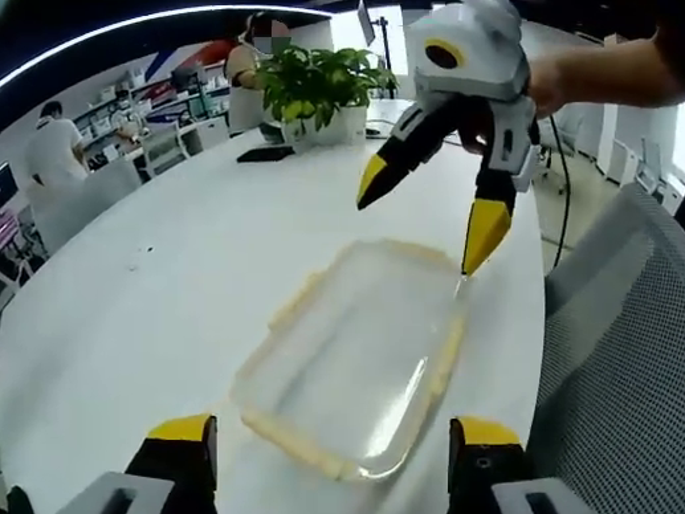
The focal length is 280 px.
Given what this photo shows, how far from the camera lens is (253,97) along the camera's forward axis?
1323 mm

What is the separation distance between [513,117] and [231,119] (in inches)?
67.20

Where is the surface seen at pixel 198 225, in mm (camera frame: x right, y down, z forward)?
(-260, -62, 461)

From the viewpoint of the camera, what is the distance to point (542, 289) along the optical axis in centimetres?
26.8

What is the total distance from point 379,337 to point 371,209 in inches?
9.22

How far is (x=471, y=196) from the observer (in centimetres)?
45.0

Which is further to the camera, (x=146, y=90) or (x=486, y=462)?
(x=146, y=90)

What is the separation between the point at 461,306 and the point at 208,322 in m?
0.266

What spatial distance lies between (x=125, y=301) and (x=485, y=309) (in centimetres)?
46.8

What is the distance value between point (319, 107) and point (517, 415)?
740 mm

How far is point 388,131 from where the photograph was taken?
2.761 ft

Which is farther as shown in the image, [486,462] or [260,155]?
[260,155]

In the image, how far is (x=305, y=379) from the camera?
21.4 cm

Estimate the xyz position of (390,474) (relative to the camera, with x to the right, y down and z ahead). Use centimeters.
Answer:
(3.4, 14.6, 14.6)

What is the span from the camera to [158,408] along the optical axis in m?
0.190

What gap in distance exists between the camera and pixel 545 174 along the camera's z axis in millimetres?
2627

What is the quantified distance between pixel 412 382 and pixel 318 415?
7.9 cm

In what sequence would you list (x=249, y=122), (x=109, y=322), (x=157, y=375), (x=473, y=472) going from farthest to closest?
(x=249, y=122) → (x=109, y=322) → (x=157, y=375) → (x=473, y=472)

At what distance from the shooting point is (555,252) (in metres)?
1.543

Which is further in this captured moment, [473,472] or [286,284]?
[286,284]

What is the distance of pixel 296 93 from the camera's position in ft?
2.154

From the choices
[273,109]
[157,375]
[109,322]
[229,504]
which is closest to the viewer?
[229,504]

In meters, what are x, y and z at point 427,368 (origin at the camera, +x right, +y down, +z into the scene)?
(0.071, 0.091, 0.211)
